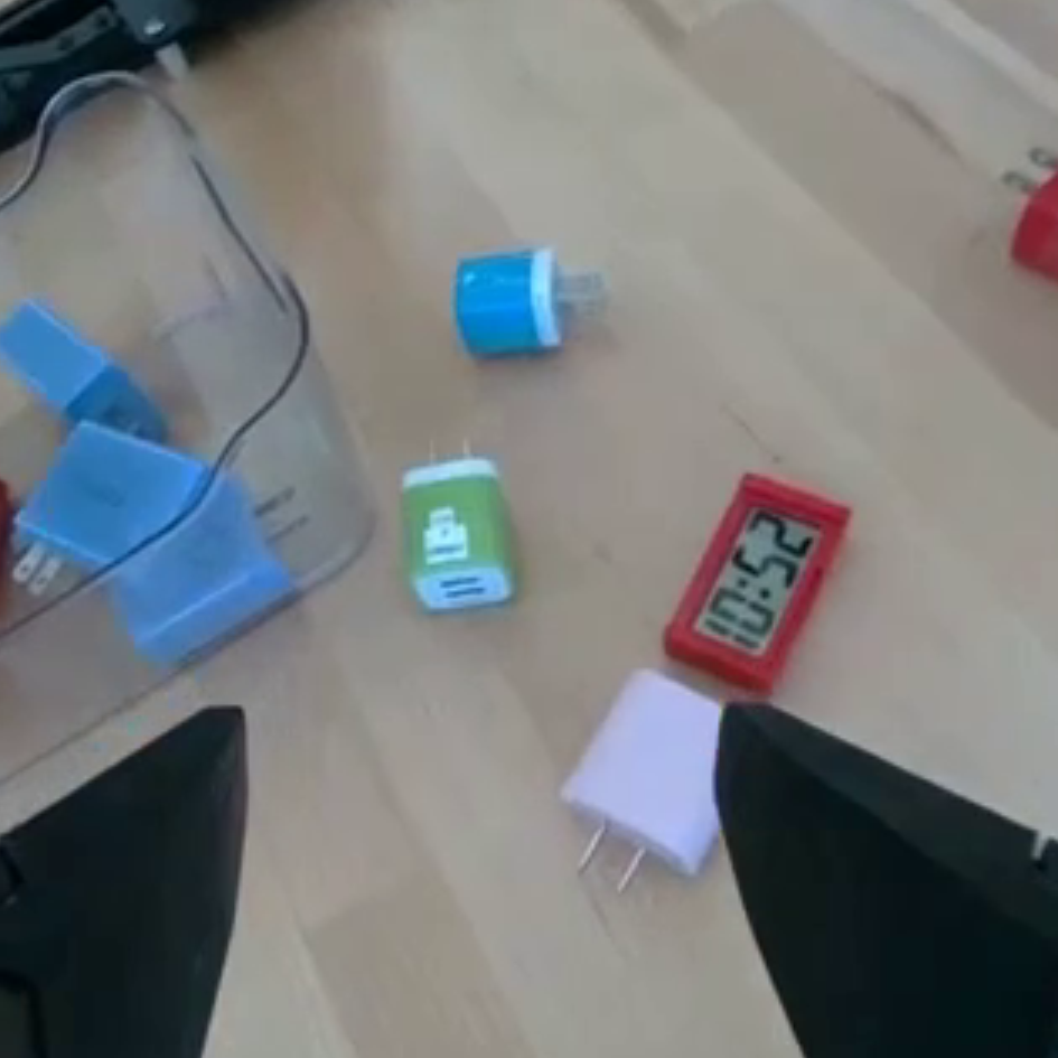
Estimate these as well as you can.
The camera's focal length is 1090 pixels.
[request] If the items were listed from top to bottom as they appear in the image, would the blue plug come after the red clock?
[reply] No.
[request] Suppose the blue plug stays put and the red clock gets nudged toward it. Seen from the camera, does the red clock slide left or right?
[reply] Left.
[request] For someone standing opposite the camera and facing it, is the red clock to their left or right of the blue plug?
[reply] Left.
